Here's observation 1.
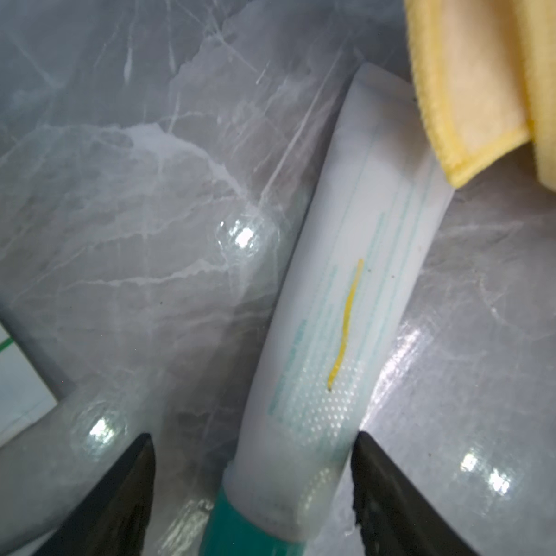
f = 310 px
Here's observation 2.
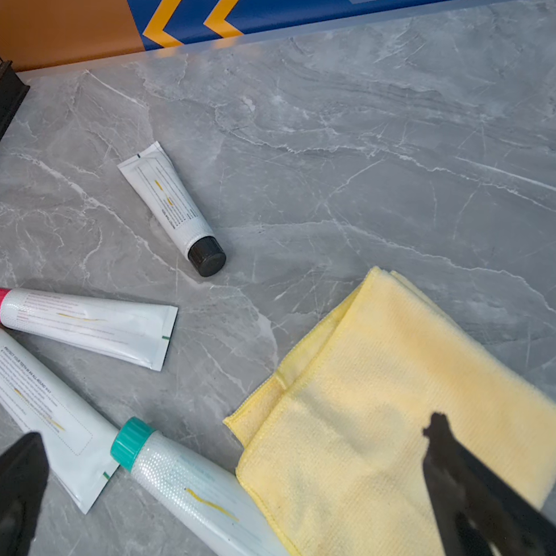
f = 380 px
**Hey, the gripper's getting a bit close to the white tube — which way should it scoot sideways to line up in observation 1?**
right

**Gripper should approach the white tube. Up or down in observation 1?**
up

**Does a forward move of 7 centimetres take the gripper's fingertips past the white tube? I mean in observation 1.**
yes

